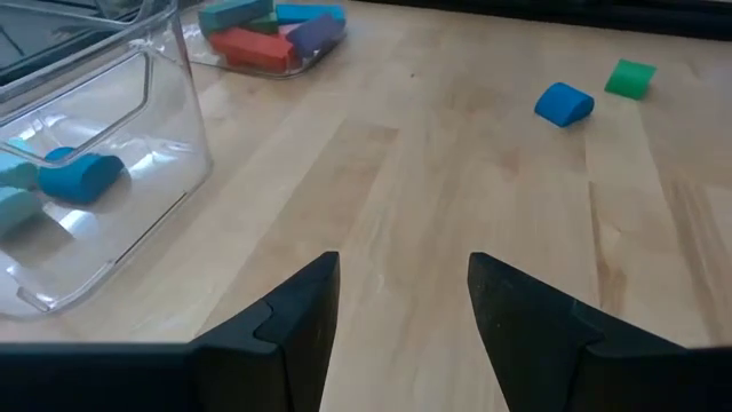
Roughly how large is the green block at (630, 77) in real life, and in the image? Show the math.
True span ≈ 3.4 cm
Opposite edges: (625, 97), (635, 61)
Span in the image = sqrt((635 - 625)^2 + (97 - 61)^2) = 37 px
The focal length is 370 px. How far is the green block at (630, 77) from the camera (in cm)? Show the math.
Distance from the camera = focal length * true span / span in the image = 370 * 3.4 / 37 = 34.0 cm
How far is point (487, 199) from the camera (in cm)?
23.7
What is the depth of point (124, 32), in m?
0.17
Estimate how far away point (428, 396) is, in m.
0.16
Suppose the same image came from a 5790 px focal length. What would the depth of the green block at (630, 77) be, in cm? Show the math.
Distance from the camera = focal length * true span / span in the image = 5790 * 3.4 / 37 = 532.1 cm
